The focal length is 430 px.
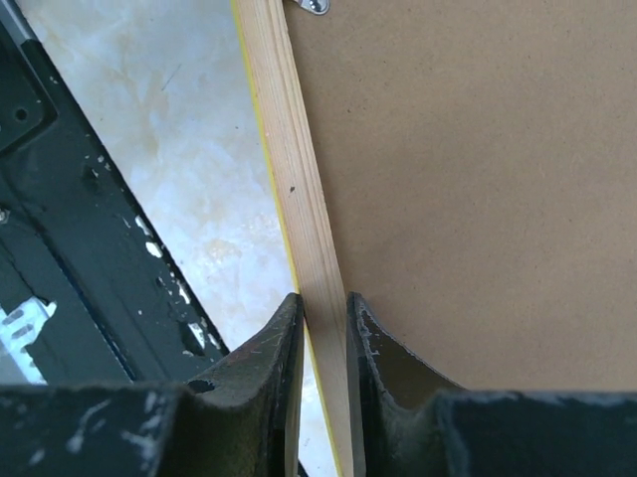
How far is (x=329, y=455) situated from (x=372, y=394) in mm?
238

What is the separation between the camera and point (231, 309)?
0.272m

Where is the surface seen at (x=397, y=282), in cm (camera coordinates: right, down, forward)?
(2.9, 1.6, 15.8)

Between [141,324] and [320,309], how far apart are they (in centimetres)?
17.8

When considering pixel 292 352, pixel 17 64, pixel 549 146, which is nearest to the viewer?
pixel 292 352

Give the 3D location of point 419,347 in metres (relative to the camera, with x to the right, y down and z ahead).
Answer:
(0.039, 0.042, 0.164)

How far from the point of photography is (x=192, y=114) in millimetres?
261

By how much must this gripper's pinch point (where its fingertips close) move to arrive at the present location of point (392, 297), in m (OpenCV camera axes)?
(0.024, 0.001, 0.010)

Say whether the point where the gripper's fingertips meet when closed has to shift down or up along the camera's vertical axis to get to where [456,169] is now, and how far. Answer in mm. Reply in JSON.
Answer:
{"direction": "up", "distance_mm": 46}

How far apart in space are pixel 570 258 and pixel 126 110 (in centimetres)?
25.3

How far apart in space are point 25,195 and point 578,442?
0.323 meters

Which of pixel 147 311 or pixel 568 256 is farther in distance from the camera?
pixel 147 311

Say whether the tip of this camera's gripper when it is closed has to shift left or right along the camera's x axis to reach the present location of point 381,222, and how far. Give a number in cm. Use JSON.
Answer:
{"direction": "right", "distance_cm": 1.9}

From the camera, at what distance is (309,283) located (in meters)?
0.144

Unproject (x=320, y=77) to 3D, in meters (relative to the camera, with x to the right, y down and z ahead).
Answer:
(0.001, -0.053, 0.140)

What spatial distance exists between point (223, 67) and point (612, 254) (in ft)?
0.727

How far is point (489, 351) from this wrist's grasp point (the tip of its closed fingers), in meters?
0.070

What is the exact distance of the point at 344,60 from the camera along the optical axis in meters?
0.139

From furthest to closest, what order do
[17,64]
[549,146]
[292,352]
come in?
1. [17,64]
2. [549,146]
3. [292,352]

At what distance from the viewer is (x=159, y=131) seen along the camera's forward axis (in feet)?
0.870

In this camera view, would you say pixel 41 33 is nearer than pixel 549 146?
No

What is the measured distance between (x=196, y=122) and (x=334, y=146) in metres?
0.145

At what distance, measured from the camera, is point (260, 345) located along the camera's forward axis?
97 mm

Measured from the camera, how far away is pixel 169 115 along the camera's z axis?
263 mm

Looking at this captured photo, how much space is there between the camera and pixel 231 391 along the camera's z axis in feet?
0.231

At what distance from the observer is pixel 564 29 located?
141 millimetres
